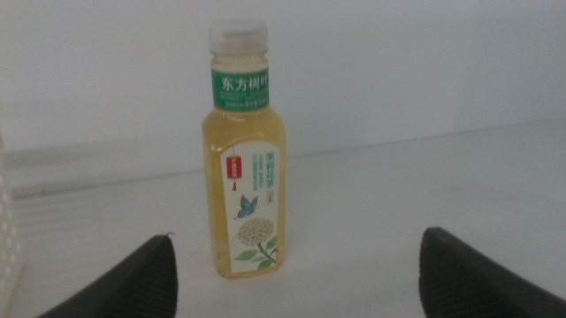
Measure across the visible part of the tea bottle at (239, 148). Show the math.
True size ≈ 6.1 cm
Opposite edges: (203, 151), (285, 146)
Size in pixels = sqrt((285 - 203)^2 + (151 - 146)^2) = 82 px
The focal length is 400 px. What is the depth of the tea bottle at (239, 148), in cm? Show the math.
Distance = focal length * true size / size in pixels = 400 * 6.1 / 82 = 29.8 cm
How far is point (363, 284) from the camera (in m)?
0.337
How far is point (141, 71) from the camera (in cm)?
43.4
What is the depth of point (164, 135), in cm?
47.5
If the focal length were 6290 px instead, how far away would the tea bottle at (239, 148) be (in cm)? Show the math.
Distance = focal length * true size / size in pixels = 6290 * 6.1 / 82 = 467.9 cm
